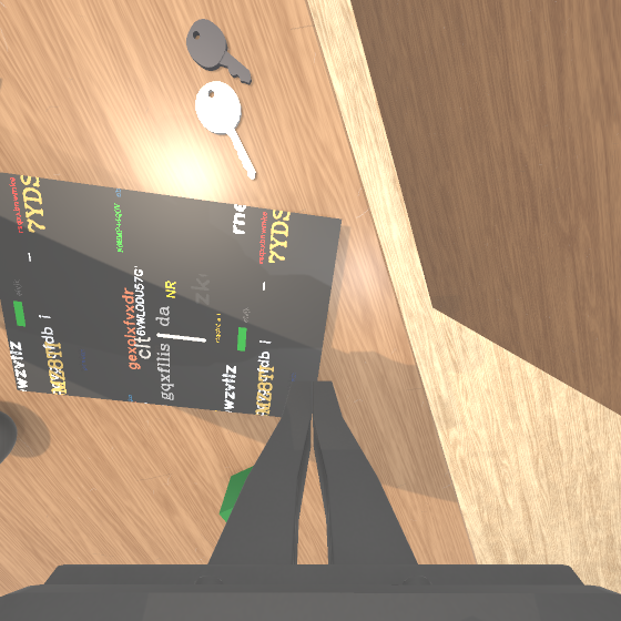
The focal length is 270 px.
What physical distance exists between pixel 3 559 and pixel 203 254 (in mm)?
380

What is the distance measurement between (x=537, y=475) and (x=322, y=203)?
198.2 cm

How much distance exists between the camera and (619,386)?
453mm

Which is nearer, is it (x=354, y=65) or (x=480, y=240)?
(x=480, y=240)

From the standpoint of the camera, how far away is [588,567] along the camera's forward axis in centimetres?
162.8

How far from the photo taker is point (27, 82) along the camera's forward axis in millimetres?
160

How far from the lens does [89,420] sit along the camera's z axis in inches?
8.80

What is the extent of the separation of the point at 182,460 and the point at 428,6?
0.91 m

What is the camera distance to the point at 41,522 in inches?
9.96

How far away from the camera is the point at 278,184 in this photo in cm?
17.7

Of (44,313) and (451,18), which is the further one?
(451,18)

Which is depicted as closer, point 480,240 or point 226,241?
point 226,241

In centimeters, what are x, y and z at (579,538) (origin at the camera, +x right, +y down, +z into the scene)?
(156.8, 132.9, 156.2)

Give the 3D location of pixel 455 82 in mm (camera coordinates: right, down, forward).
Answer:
(305, -481, 566)

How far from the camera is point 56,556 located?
265 millimetres

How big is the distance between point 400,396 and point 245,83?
0.800 ft

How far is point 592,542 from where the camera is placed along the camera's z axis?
1.57 m
